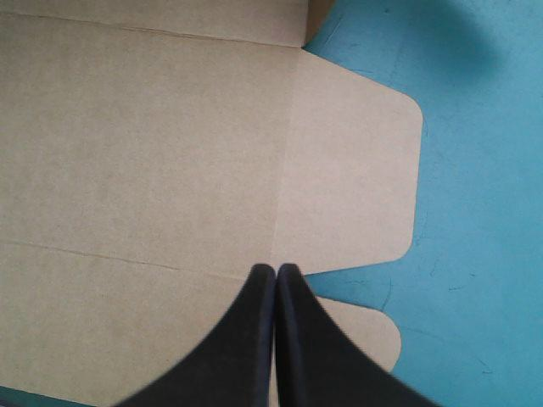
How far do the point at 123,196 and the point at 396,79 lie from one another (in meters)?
0.225

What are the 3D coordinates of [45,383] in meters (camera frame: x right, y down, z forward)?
(-0.154, 0.137, 0.290)

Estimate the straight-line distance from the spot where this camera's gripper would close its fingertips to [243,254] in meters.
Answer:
0.182

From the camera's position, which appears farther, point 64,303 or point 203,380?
point 64,303

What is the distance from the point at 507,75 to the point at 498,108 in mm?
27

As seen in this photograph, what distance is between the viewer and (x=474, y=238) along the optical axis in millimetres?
301

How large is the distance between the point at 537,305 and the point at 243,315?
283 mm

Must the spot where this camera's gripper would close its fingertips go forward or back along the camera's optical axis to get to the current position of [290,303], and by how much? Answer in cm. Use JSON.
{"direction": "back", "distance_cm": 2.8}

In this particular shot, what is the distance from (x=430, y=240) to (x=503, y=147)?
89 mm

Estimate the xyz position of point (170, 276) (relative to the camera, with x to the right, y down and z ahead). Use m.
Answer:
(-0.071, 0.066, 0.299)

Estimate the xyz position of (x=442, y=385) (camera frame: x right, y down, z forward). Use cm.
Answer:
(11.6, 13.6, 28.5)

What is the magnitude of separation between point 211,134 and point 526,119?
0.236 metres

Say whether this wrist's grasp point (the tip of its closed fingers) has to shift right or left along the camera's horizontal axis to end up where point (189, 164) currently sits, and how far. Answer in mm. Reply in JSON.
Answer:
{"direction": "left", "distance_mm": 62}

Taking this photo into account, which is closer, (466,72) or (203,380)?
(203,380)

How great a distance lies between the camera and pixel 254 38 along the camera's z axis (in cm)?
33.4

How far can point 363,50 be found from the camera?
1.082 ft

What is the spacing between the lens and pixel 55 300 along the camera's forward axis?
0.300 meters

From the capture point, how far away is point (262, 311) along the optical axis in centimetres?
9.1

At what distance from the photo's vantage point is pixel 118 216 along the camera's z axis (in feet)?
1.015

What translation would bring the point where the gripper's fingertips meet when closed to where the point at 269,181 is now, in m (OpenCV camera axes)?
(-0.002, -0.034, 0.190)

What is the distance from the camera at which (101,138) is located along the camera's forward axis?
322mm

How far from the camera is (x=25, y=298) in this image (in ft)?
0.988

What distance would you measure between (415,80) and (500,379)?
219 mm

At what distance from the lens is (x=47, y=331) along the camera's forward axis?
29.6 cm
